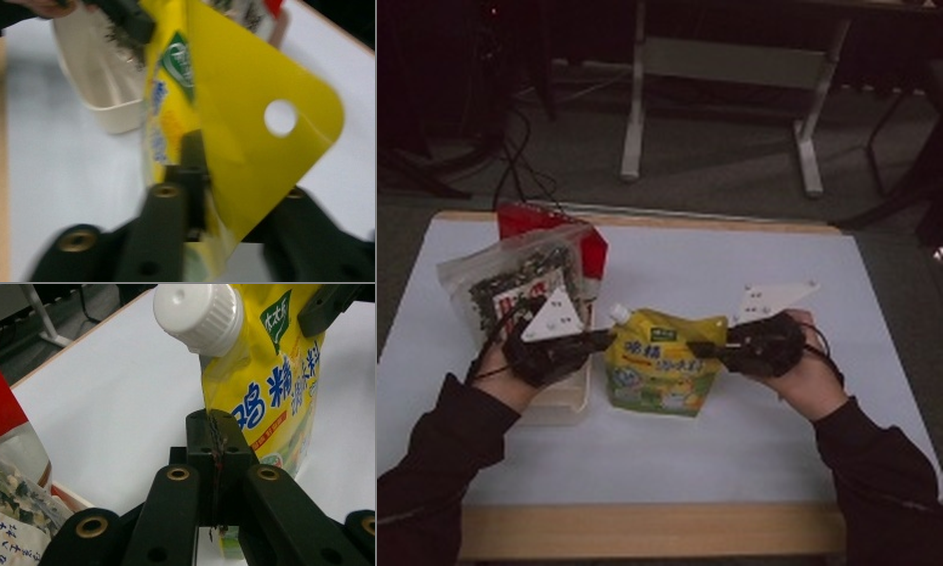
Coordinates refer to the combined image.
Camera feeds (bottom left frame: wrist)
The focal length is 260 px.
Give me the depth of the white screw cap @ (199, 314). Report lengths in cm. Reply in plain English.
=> In camera coordinates, the white screw cap @ (199, 314) has a depth of 8 cm.
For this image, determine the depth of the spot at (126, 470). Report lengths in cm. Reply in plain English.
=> From where the picture was taken, the spot at (126, 470) is about 26 cm away.
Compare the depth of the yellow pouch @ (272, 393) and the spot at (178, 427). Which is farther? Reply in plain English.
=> Of the yellow pouch @ (272, 393) and the spot at (178, 427), the one farther from the camera is the spot at (178, 427).
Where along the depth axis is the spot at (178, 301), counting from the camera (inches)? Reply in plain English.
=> The depth of the spot at (178, 301) is 3 in.
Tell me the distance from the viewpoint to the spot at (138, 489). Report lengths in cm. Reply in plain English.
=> Measured from the camera, the spot at (138, 489) is 25 cm away.
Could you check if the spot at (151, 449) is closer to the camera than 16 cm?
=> no
